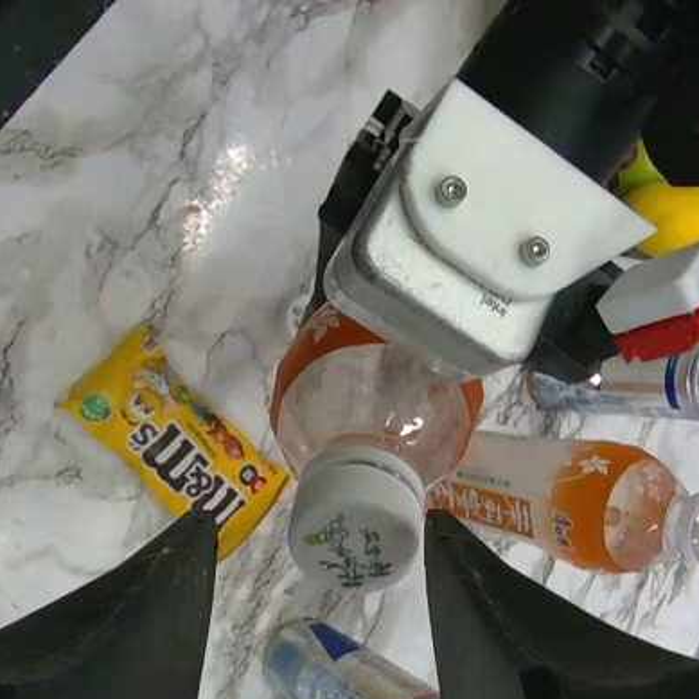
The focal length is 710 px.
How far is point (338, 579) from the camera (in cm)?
15.9
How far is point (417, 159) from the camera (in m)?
0.130
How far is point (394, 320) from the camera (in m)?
0.143
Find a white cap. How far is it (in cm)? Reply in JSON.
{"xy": [360, 516], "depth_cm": 15.0}
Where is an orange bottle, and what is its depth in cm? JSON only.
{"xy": [599, 504], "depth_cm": 31.7}
